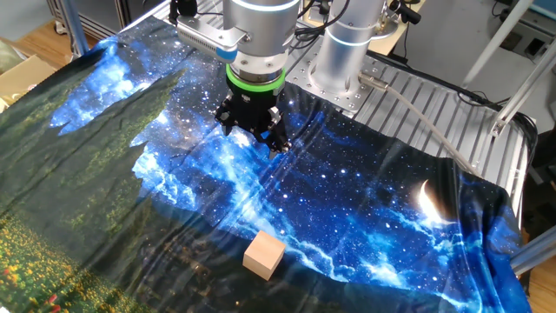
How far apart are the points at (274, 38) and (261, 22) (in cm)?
3.1
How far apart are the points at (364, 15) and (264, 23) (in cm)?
54.6
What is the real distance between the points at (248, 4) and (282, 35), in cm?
6.4
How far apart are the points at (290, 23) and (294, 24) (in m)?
0.015
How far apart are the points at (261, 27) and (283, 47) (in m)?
0.051
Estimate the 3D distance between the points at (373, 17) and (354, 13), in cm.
5.4
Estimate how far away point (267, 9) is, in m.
0.476
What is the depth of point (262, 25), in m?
0.483
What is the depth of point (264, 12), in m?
0.477
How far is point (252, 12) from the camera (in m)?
0.470
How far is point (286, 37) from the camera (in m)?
0.515
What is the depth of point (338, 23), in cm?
99.0
